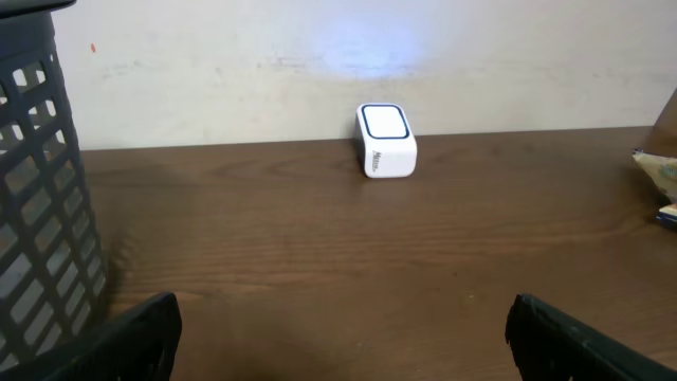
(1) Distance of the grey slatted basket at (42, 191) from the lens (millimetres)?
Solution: Approximately 222 millimetres.
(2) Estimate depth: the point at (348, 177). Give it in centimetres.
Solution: About 57.0 centimetres from the camera.
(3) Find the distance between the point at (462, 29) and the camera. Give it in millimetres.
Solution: Maybe 614 millimetres.
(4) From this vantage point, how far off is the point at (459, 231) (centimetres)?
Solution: 47.9 centimetres from the camera.
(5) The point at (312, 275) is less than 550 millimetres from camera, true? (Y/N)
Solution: Y
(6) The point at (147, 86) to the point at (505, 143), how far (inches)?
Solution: It's about 27.1 inches.
